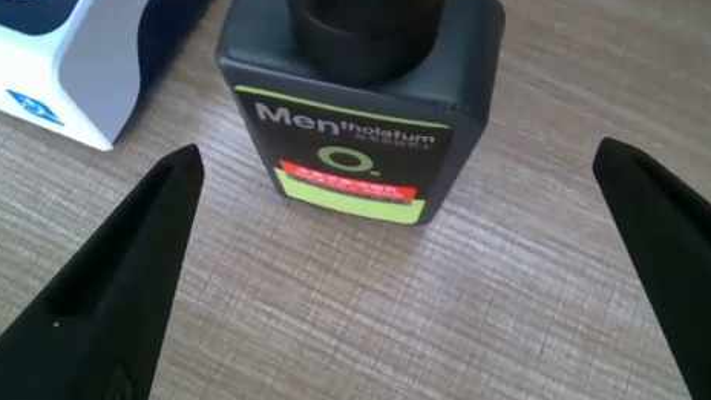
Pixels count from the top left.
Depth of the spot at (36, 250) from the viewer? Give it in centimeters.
19.5 cm
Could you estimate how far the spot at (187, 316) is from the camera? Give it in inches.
7.4 in
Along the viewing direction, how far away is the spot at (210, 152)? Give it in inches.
8.2 in
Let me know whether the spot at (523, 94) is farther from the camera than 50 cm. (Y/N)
N
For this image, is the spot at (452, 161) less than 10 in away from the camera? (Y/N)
Y
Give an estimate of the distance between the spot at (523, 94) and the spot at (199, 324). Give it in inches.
6.4 in
